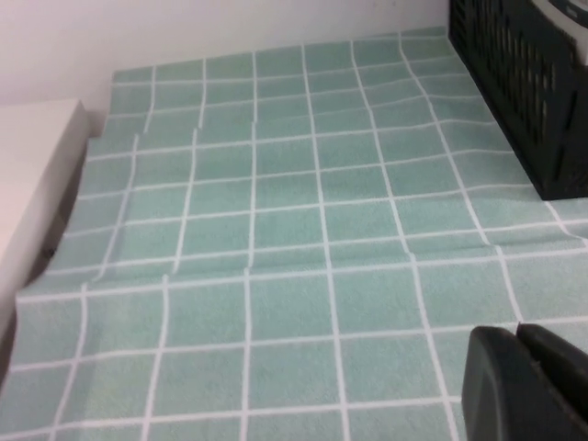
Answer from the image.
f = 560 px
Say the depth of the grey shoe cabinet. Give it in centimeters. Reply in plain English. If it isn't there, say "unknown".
unknown
Find a white ledge. Give the pixel, then the depth in centimeters. If it isn't there, say "unknown".
x=32, y=184, 49.0 centimeters
Less than 15 centimeters between the lens and the spot at pixel x=496, y=265? Write 1 for yes and 0 for no.
0
